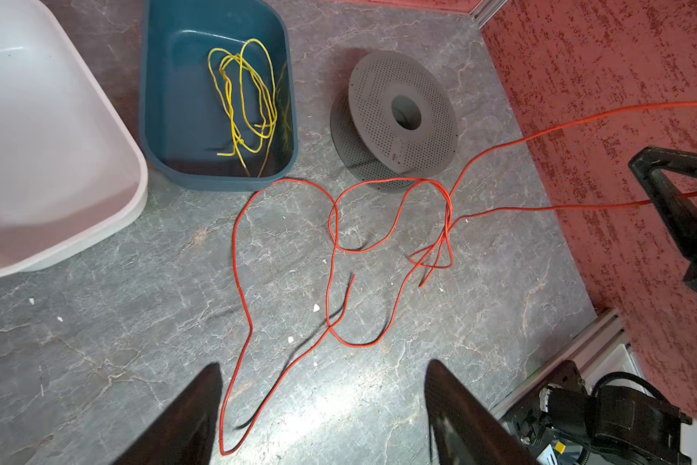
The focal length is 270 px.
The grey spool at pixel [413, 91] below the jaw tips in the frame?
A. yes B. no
B. no
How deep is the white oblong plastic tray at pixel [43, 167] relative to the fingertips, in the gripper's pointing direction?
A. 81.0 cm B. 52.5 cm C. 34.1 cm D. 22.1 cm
D. 22.1 cm
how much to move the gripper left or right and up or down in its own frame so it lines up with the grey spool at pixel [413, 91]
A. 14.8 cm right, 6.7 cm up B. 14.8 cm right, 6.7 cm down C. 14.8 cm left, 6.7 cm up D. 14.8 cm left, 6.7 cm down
A. 14.8 cm right, 6.7 cm up
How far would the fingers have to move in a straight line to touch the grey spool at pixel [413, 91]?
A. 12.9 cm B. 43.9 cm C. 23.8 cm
B. 43.9 cm
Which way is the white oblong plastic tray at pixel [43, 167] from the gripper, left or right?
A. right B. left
B. left
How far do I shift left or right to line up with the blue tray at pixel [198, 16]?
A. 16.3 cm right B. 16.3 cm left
B. 16.3 cm left
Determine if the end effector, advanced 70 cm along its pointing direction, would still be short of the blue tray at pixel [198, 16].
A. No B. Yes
A. No
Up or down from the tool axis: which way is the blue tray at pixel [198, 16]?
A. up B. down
A. up
